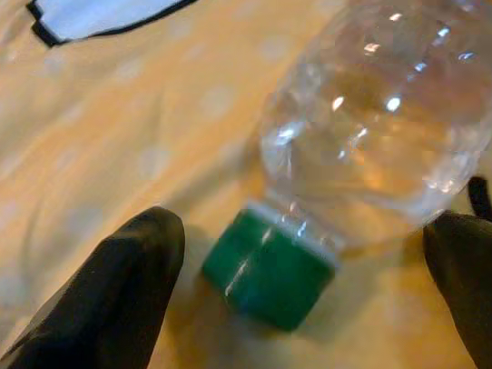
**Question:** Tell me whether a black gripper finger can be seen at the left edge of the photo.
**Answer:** Yes, it can.

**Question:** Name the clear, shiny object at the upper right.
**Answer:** It is a clear plastic bottle.

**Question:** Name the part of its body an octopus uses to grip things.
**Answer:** An octopus grips things with the suckers on its arms.

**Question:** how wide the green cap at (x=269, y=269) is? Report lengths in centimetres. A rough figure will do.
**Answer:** 3

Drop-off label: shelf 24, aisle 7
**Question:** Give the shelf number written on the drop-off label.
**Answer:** Shelf 24

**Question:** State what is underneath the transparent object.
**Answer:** A yellowish fabric with pale dots is underneath the transparent object.

